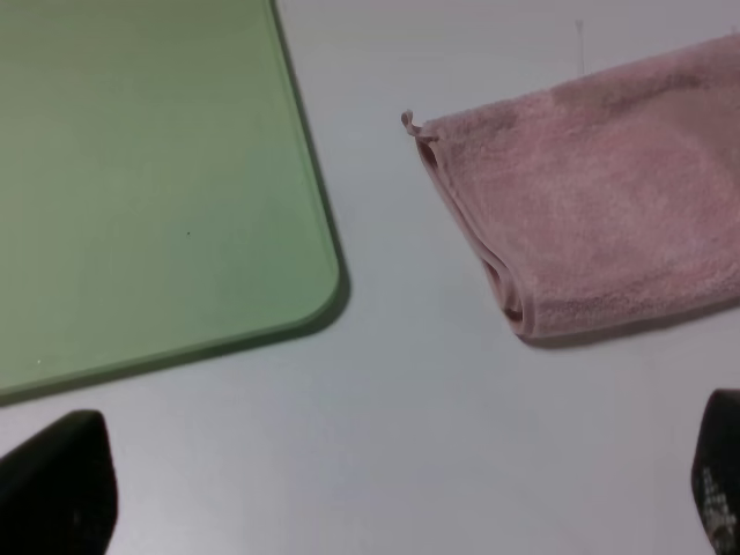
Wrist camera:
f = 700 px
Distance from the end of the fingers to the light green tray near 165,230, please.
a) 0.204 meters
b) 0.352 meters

b

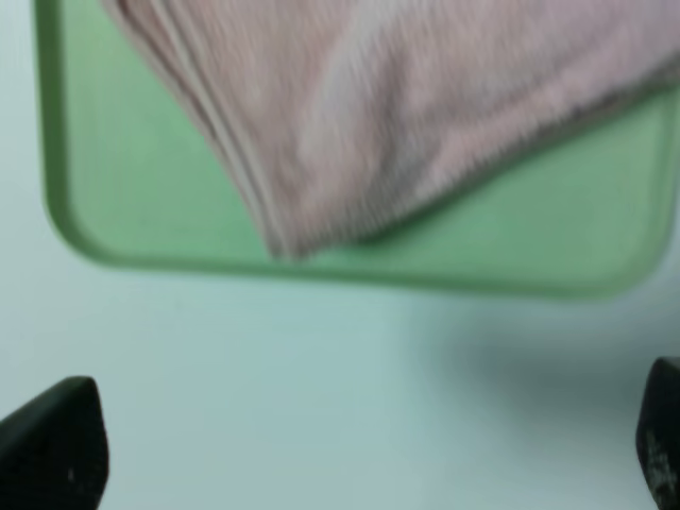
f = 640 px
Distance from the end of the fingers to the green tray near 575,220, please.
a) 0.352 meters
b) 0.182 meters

b

